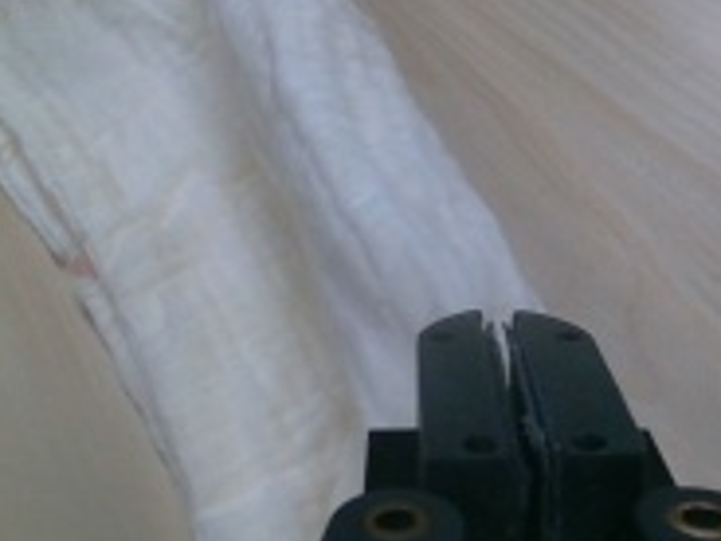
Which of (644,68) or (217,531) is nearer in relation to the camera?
(217,531)

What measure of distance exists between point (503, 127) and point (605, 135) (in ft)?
0.089

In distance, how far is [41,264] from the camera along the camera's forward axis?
0.226 m

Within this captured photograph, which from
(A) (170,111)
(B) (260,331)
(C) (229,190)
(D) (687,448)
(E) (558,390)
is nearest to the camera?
(E) (558,390)

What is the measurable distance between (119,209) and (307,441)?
0.294 ft

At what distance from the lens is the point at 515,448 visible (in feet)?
0.259

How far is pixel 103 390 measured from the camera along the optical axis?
19.6 centimetres

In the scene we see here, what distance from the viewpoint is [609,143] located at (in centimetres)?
22.2

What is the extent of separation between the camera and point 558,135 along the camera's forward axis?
22.6 centimetres

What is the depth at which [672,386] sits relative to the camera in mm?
172

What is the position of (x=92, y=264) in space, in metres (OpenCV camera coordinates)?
(-0.067, -0.001, 0.218)

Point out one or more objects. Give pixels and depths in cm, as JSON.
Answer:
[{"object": "towel", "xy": [217, 197], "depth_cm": 22.0}]

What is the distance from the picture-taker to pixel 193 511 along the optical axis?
0.556ft

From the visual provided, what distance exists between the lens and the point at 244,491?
0.555ft

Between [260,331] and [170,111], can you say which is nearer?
[260,331]

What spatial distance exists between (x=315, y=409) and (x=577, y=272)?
0.069 m

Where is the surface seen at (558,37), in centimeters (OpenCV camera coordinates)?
(5.9, -6.9, 25.4)

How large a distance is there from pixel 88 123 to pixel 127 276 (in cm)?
5.9
